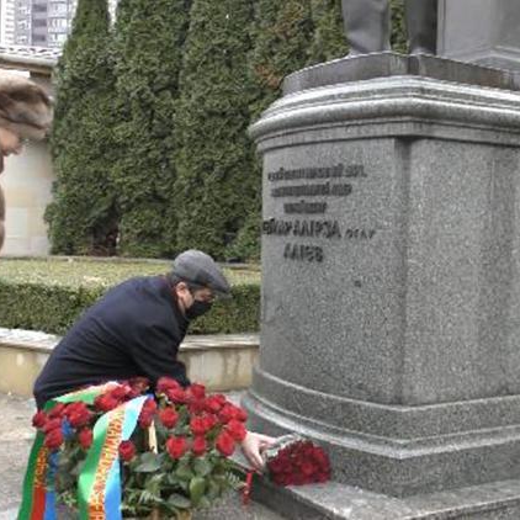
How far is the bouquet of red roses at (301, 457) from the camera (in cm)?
372.7
